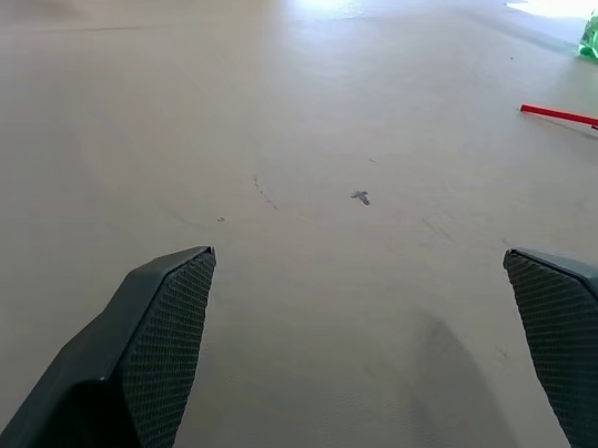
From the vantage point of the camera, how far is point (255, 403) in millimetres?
97

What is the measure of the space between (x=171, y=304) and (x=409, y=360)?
6.6cm

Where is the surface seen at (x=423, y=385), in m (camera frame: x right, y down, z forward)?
(0.031, 0.040, 0.107)

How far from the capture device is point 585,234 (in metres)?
0.165

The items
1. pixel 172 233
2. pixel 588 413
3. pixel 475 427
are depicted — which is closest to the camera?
pixel 588 413

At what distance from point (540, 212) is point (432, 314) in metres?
0.084

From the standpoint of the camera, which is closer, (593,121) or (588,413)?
(588,413)

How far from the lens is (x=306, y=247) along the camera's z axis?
142 mm

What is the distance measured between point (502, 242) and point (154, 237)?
121 mm

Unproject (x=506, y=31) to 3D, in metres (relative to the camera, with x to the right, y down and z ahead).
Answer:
(0.211, -0.196, 0.434)

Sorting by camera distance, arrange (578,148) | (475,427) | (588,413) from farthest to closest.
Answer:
(578,148)
(475,427)
(588,413)

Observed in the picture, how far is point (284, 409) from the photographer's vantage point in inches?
3.82

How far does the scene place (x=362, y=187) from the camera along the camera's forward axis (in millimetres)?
174

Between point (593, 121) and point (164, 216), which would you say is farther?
point (593, 121)

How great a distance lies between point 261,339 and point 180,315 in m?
0.035

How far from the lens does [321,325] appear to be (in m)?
0.118

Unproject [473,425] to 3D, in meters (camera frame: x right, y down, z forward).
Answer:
(0.041, 0.047, 0.098)

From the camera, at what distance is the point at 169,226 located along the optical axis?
5.60 inches

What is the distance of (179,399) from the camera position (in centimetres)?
7.7

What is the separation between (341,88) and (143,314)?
210 mm

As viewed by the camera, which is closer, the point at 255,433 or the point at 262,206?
the point at 255,433

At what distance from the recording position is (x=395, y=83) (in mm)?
269
